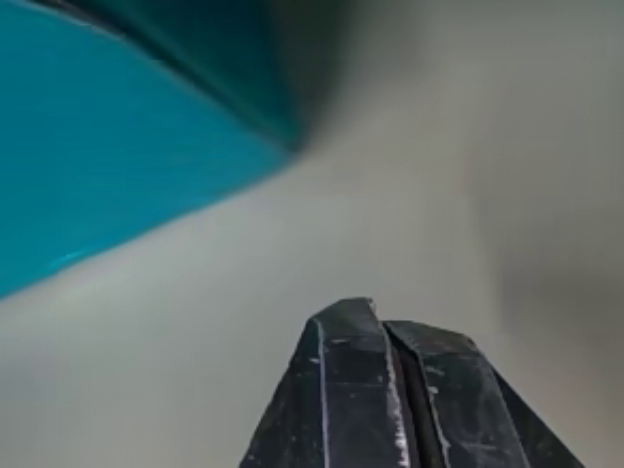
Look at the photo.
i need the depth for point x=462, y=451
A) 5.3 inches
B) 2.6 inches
B)
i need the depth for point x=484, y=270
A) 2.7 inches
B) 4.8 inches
B)
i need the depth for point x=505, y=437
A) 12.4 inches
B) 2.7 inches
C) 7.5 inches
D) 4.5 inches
B)
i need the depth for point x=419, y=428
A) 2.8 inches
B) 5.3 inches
A)
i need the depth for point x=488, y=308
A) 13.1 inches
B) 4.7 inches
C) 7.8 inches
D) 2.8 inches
B)
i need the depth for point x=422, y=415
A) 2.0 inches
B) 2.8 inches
B)
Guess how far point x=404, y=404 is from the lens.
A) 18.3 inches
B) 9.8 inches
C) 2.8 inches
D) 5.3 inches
C)
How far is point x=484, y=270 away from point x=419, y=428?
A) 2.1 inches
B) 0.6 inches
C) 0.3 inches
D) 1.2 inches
A)
